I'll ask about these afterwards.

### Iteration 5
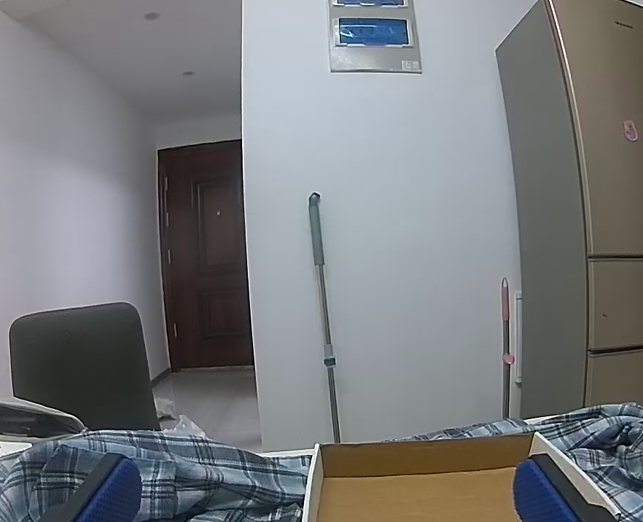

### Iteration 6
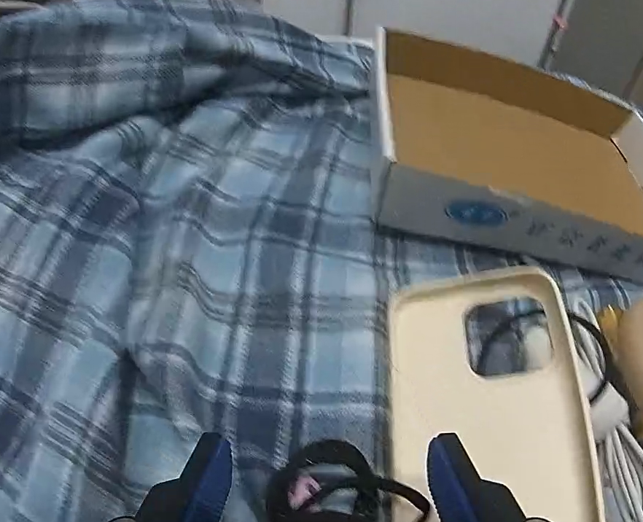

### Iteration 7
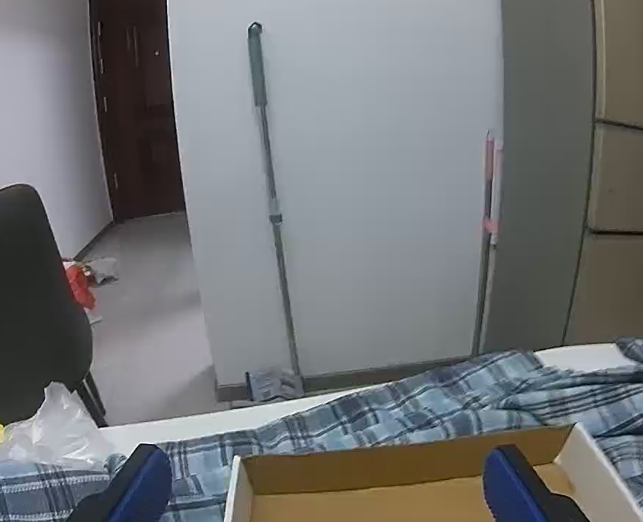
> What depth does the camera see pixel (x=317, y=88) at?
Roughly 1.19 metres from the viewpoint.
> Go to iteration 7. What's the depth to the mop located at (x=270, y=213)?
Depth: 1.27 metres.
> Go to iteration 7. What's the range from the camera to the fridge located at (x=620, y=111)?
That's 0.78 metres.
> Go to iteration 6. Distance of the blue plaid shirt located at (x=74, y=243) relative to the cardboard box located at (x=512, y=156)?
They're about 0.27 metres apart.
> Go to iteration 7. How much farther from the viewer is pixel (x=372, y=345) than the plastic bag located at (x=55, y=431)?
Estimated 1.20 metres.
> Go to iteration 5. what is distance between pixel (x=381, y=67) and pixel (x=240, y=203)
They're about 2.78 metres apart.
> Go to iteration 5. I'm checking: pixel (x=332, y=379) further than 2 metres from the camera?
Nope
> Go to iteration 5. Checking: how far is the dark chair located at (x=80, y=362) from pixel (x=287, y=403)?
Just about 0.76 metres.
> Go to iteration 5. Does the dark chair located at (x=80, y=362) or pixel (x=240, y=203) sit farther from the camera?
Pixel (x=240, y=203) is the more distant one.
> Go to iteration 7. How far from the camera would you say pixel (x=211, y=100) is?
Close to 1.17 metres.
